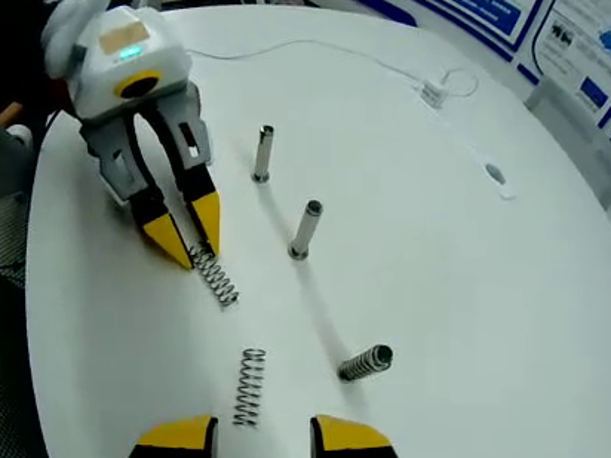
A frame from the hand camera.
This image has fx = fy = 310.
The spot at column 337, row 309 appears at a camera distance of 9.2 in.
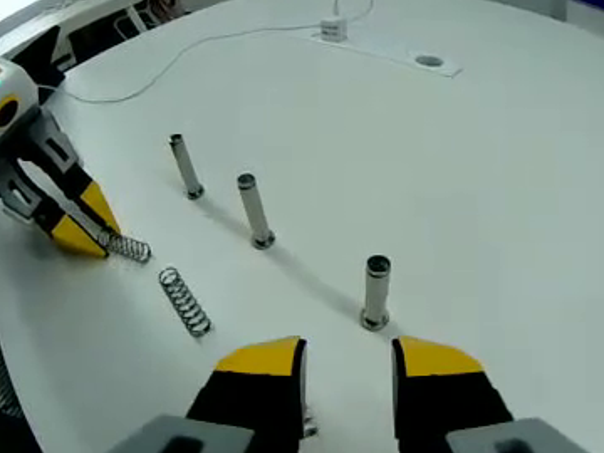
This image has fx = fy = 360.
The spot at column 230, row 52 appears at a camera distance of 20.6 in.
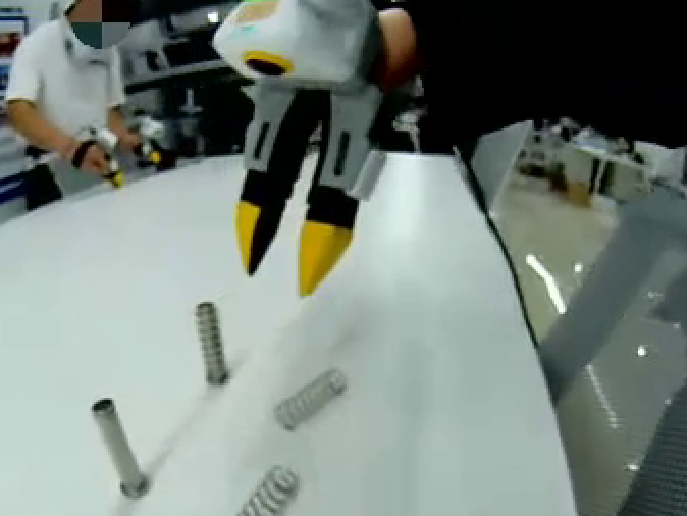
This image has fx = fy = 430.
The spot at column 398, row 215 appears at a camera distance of 28.0 in.
